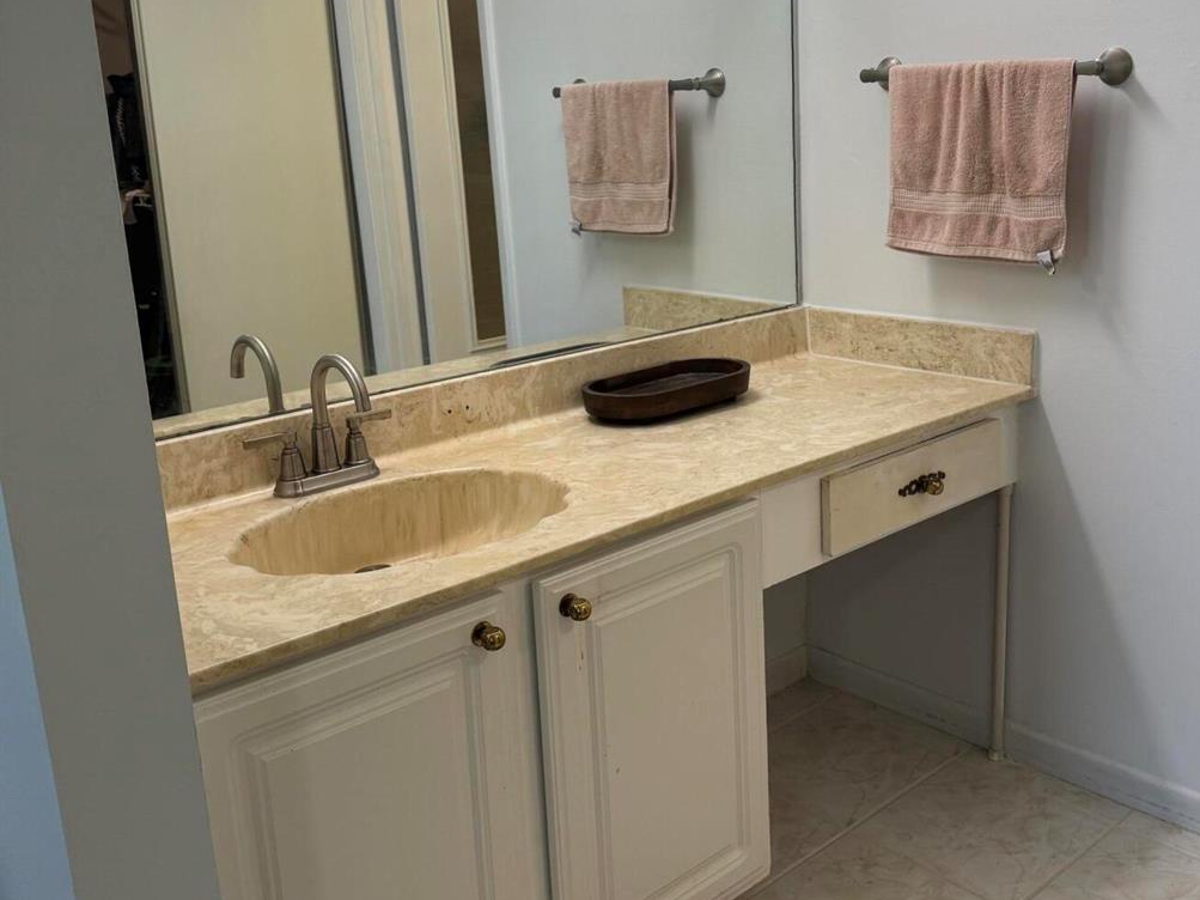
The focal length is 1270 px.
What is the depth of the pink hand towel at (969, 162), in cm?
224.1
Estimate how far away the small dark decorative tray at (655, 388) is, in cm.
228.5
